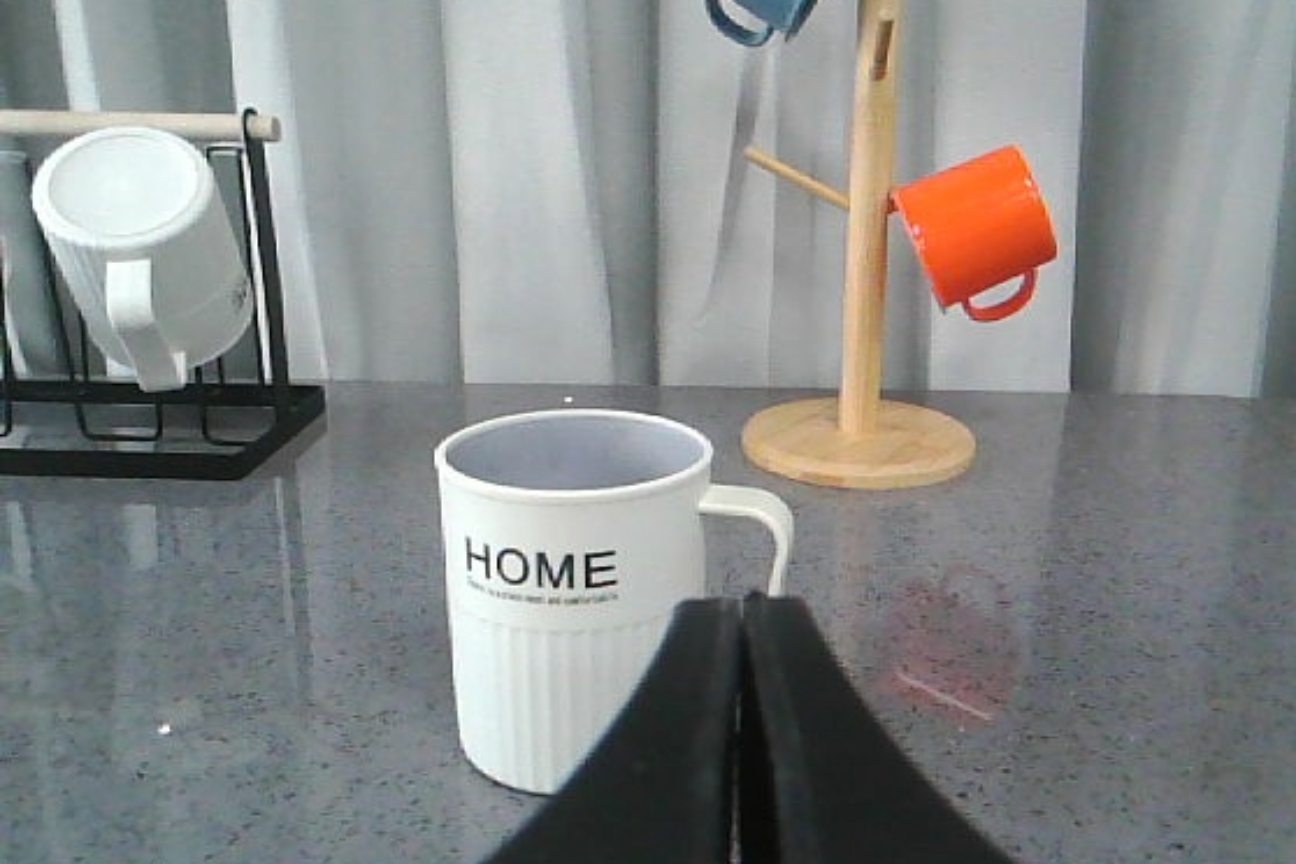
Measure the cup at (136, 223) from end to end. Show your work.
Real size: about 12.0 cm
Opposite edges: (96, 131), (198, 365)
Apparent size = sqrt((198 - 96)^2 + (365 - 131)^2) = 255 px
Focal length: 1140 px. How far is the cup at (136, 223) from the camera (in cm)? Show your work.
Depth = focal length * real size / apparent size = 1140 * 12.0 / 255 = 53.6 cm
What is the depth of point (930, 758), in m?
0.360
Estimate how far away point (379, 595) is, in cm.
45.8
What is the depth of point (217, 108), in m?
0.759
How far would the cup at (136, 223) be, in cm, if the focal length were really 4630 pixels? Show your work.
Depth = focal length * real size / apparent size = 4630 * 12.0 / 255 = 217.9 cm
